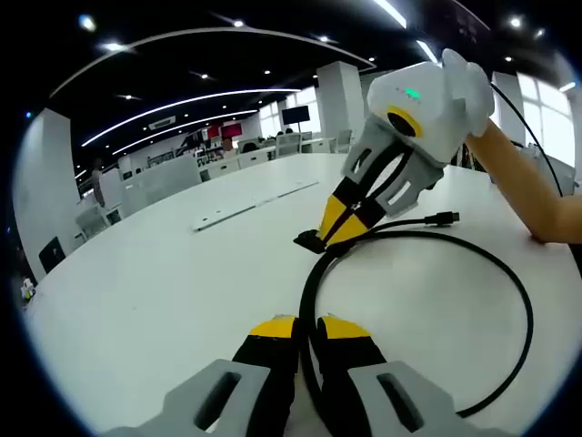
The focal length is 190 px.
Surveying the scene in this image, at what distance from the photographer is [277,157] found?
2520 mm

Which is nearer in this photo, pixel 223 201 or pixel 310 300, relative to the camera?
pixel 310 300

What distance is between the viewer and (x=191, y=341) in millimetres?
111

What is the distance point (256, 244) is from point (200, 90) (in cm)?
531.9

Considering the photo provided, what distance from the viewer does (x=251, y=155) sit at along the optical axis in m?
2.292

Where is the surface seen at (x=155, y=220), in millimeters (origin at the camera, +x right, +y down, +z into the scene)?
(-415, -12, 418)

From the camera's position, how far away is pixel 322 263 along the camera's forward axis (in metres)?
0.180

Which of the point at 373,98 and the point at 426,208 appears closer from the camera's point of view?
the point at 373,98

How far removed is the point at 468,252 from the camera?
0.150 m

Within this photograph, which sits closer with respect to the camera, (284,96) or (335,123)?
(335,123)

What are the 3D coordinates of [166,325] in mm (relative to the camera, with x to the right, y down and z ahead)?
(-126, 91, 123)

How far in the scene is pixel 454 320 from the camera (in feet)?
0.309

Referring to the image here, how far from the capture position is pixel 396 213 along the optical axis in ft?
0.511

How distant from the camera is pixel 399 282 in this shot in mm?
144

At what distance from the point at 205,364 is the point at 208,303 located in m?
0.064

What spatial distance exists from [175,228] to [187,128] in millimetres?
7289

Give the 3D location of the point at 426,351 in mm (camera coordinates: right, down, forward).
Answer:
(76, 79, 83)

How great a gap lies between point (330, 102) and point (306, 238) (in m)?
4.418

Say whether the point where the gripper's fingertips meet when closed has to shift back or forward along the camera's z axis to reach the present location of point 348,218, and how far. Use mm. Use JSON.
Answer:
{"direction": "forward", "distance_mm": 51}

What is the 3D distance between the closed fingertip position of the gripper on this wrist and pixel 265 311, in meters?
0.036

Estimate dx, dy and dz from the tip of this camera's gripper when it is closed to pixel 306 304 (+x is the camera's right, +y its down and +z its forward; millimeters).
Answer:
(3, 10, 13)

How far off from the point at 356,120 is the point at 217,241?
426.7 centimetres

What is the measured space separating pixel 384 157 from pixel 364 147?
2.1 centimetres

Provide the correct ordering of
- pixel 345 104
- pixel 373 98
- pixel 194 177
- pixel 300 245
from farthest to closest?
pixel 345 104 → pixel 194 177 → pixel 300 245 → pixel 373 98

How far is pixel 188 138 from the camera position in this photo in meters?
4.023

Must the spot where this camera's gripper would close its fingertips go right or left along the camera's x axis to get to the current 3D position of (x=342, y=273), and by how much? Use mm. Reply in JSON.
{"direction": "right", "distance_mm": 36}

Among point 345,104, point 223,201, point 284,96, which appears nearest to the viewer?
point 223,201
